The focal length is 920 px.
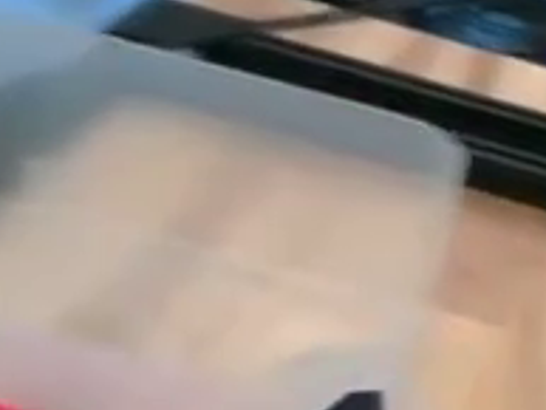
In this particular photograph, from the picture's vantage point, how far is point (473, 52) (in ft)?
2.046

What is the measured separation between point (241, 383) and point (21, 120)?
0.662 ft

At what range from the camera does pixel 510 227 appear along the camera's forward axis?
449 mm

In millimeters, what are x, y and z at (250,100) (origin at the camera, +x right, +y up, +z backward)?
(-8, 44, -407)

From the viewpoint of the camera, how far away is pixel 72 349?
0.274 m

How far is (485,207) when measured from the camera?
46.3 centimetres

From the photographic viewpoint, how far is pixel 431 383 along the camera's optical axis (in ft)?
1.140

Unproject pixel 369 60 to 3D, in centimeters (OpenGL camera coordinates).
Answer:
(6.2, 9.0, -58.2)

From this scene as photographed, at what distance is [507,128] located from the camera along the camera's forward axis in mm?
510

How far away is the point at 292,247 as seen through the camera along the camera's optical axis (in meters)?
0.414

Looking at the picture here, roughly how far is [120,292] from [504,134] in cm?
24.1

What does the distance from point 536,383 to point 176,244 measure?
161 millimetres

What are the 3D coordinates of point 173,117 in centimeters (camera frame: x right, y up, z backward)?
(-4.2, 3.9, -43.8)

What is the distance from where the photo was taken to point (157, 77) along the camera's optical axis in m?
0.415

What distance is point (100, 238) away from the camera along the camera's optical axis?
1.321ft
